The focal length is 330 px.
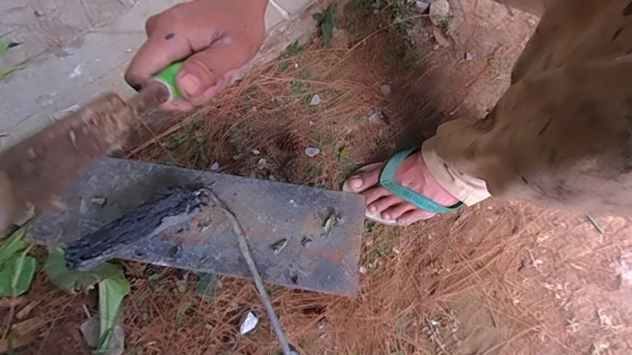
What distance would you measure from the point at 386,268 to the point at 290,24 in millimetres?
427

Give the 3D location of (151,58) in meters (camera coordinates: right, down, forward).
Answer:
(-0.117, -0.084, 0.237)

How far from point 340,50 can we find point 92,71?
42.8 cm

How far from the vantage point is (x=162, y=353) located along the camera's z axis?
468 millimetres

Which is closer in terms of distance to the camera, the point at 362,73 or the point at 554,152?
the point at 554,152

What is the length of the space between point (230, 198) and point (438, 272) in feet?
1.086

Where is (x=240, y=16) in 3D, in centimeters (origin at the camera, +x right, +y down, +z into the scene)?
(-6.2, -13.1, 27.3)

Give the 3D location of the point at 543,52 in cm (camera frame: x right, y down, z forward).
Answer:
(16.8, -9.3, 24.7)

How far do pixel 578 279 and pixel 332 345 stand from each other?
14.49 inches

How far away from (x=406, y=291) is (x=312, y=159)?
0.251 meters

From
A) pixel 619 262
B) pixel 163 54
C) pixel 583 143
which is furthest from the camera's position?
pixel 619 262

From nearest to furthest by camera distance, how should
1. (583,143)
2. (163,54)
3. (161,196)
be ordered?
(583,143)
(163,54)
(161,196)

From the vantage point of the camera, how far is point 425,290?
49.0cm

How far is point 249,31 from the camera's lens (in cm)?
27.5

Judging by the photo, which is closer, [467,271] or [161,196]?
[161,196]

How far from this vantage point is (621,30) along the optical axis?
143mm

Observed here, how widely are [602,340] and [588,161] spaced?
0.440 m

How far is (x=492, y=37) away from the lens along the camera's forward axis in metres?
0.611

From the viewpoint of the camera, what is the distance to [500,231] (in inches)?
19.90

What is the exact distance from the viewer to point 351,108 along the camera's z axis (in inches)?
22.94

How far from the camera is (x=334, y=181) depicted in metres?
0.548

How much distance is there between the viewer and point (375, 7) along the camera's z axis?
638mm
